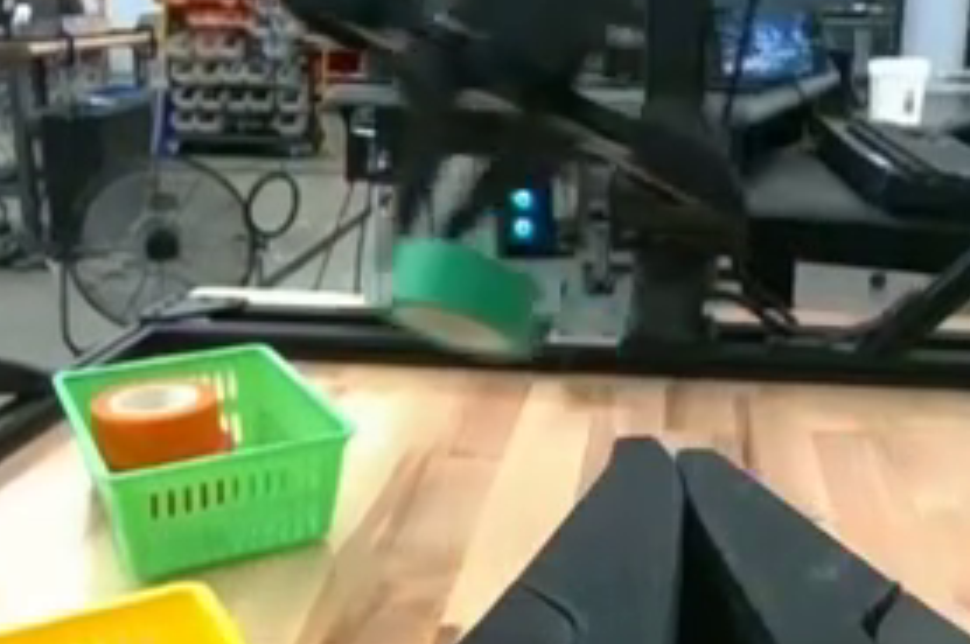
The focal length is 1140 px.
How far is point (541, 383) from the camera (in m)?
0.692
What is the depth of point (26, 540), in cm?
48.9
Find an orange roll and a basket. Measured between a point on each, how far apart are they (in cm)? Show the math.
Orange roll: pixel (159, 414), depth ≈ 54.4 cm
Basket: pixel (222, 509), depth ≈ 48.1 cm
Gap across the image ≈ 6.0 cm
Depth gap = 54.4 - 48.1 = 6.3 cm
Straight-line distance = √(gap across the image² + depth gap²) = √(6.0² + 6.3²) = 8.7 cm
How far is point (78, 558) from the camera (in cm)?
47.7
